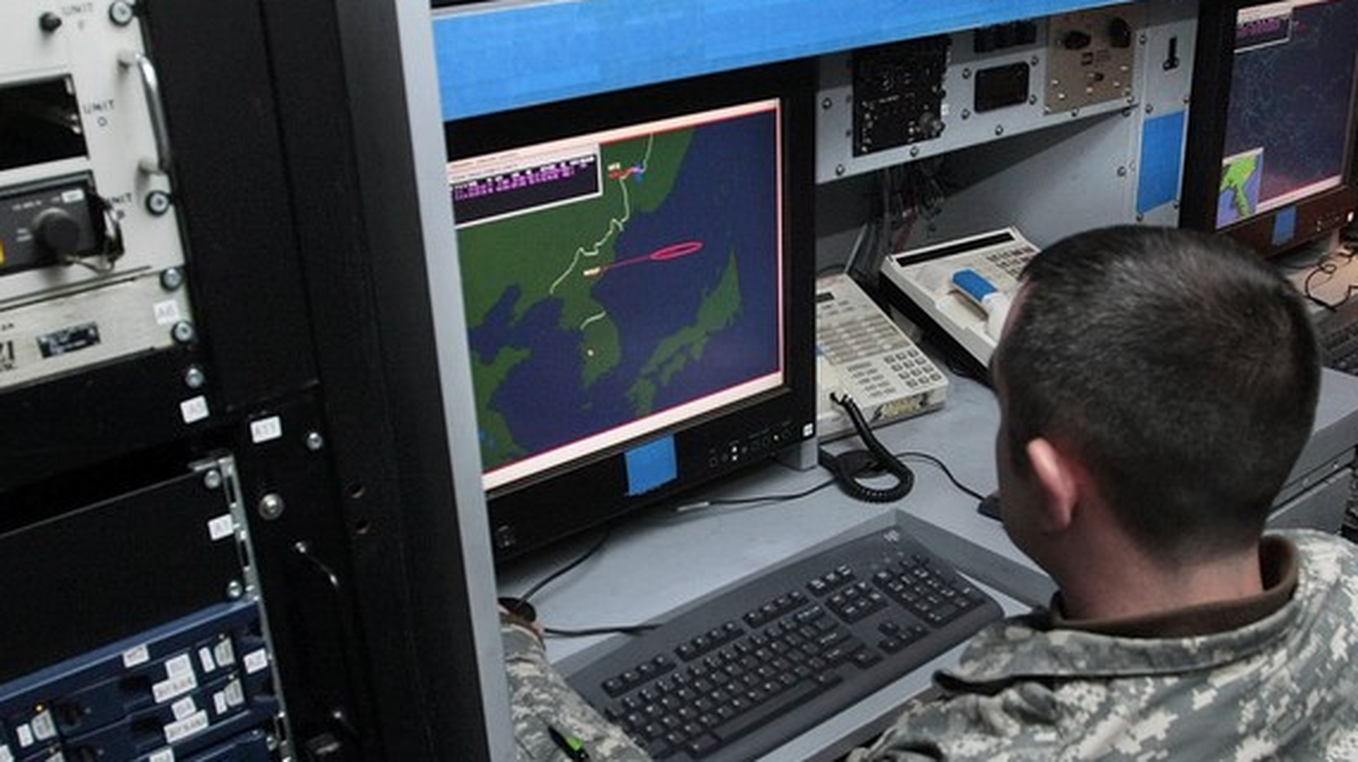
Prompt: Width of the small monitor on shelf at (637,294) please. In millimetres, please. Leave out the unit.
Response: 432

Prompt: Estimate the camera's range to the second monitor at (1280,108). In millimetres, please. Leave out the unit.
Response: 2300

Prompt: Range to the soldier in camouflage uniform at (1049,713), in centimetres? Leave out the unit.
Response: 116.7

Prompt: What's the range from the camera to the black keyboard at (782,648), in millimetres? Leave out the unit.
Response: 1542

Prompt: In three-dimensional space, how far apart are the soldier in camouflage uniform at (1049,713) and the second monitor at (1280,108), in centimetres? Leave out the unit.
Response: 134.8

